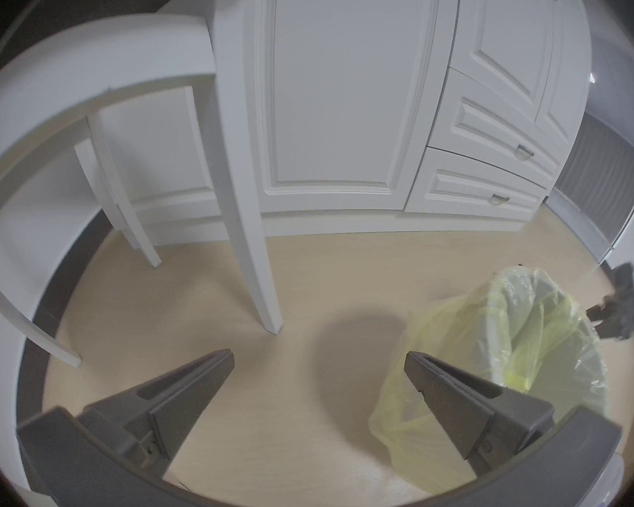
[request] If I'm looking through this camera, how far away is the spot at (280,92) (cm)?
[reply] 26.2
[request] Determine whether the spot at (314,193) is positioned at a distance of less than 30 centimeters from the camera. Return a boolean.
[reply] false
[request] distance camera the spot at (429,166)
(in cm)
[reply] 39.5
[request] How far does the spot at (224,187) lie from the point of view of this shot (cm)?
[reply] 12.9
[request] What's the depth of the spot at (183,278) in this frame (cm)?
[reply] 38.7
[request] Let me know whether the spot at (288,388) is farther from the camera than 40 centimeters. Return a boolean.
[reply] false
